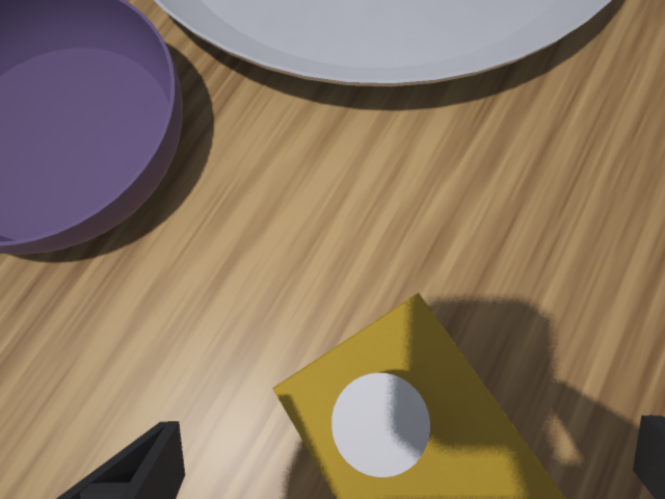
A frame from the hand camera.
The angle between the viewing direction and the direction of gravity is 18 deg.
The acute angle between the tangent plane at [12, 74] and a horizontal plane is 1 deg.
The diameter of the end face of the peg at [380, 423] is 2.1 cm.
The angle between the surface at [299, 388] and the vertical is 90 deg.
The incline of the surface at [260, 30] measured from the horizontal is 0 deg.
